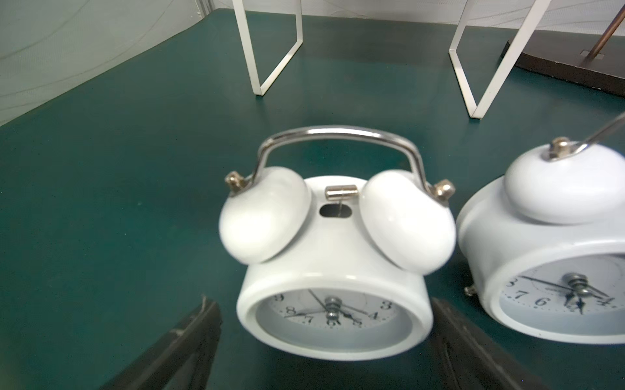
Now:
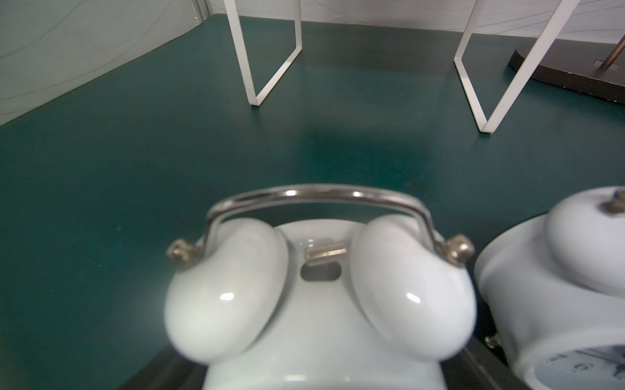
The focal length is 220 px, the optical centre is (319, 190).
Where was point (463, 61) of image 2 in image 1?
[457, 52]
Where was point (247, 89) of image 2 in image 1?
[252, 78]
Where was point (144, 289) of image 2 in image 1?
[167, 252]
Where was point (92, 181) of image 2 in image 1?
[113, 163]
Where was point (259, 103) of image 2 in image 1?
[263, 93]
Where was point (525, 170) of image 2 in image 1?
[511, 151]
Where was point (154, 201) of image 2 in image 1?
[170, 180]
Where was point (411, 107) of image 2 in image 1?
[406, 95]
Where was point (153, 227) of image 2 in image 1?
[171, 202]
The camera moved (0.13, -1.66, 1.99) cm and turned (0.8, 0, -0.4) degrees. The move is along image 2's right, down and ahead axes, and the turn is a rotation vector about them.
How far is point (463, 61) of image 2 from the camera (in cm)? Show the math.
Same point in image 1: (457, 52)
Lens distortion: small, but non-square pixels can throw off triangulation
Estimated depth ≈ 40.1 cm
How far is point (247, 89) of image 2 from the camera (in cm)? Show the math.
Same point in image 1: (252, 78)
Lens distortion: small, but non-square pixels can throw off triangulation
Estimated depth ≈ 29.4 cm
